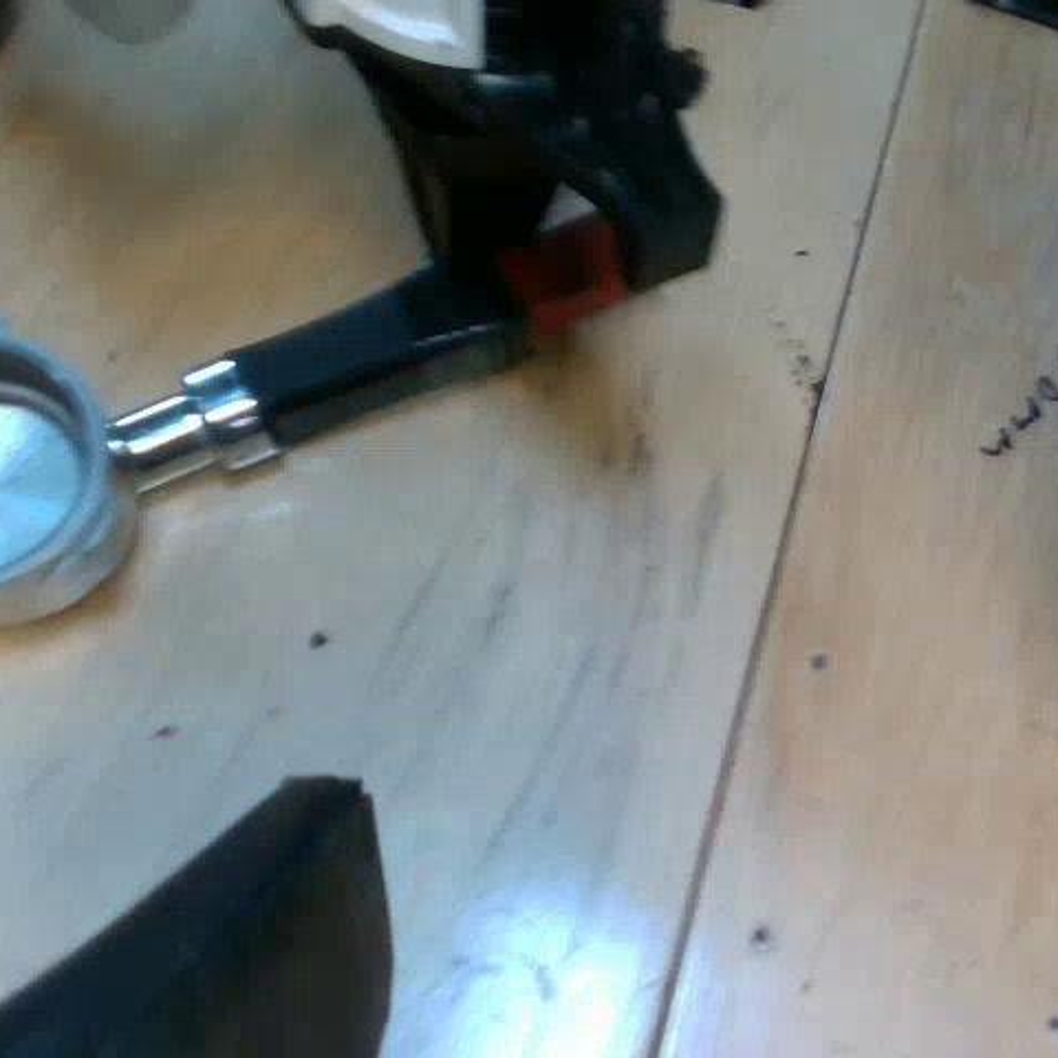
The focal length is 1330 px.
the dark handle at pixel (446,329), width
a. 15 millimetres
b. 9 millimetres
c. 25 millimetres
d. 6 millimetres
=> c
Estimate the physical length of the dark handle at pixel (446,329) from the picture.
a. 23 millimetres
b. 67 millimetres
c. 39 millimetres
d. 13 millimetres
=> b
